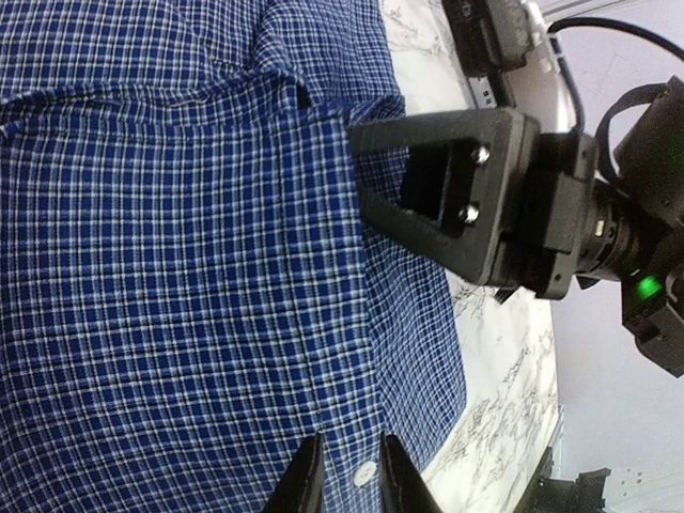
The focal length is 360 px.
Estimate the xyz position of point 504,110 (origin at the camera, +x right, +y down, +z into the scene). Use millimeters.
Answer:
(54, -53, 108)

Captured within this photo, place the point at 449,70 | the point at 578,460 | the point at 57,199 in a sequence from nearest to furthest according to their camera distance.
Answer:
the point at 57,199 → the point at 449,70 → the point at 578,460

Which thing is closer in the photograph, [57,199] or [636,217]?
[57,199]

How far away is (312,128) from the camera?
4.61 inches

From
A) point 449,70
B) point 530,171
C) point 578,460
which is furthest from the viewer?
point 578,460

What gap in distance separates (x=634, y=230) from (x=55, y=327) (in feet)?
0.836

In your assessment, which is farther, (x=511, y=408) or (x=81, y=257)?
(x=511, y=408)

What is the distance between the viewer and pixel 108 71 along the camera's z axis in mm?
103

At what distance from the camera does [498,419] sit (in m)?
0.345

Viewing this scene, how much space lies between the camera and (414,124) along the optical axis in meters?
0.114

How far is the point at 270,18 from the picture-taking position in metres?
0.157

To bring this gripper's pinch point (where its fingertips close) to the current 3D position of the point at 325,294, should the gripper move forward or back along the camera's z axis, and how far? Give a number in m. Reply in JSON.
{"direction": "forward", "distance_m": 0.029}

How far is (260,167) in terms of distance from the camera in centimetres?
12.3

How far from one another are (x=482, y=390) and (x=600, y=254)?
213mm

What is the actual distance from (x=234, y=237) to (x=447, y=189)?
78 mm

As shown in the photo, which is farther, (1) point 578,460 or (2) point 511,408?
(1) point 578,460

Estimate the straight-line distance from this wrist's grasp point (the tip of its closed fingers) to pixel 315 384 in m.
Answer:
0.035

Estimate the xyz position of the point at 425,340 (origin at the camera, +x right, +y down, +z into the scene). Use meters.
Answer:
(0.051, 0.051, 0.233)

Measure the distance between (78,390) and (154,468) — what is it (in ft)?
0.130

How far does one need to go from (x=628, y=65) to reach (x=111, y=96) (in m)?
0.697

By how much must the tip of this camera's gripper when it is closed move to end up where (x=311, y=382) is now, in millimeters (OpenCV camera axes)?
(-14, -11, 30)

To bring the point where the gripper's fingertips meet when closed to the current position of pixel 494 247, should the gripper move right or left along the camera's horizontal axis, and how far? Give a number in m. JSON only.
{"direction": "right", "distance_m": 0.050}

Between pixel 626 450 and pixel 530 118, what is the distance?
29.42 inches

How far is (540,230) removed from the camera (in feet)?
0.365

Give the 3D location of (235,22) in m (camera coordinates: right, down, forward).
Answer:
(-0.057, -0.122, 0.149)

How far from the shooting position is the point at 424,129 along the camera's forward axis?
0.373ft

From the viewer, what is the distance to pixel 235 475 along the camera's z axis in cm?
12.0
